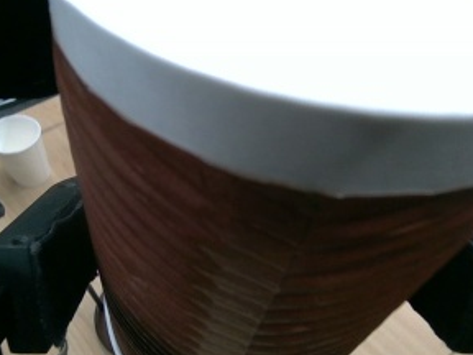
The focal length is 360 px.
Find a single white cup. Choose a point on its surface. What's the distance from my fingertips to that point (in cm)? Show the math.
Where the fingertips would meet: at (235, 194), depth ≈ 11.2 cm
Single white cup: at (20, 150), depth ≈ 47.4 cm
Forward = object depth - fingertip depth = 47.4 - 11.2 = 36.2 cm
Right of the fingertips ≈ -25.8 cm
Down from the fingertips ≈ -3.8 cm
Straight-line distance = √(forward² + right² + down²) = √(36.2² + (-25.8)² + (-3.8)²) = 44.6 cm
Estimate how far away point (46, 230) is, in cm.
6.7
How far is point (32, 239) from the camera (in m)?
0.065
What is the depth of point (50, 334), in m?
0.069
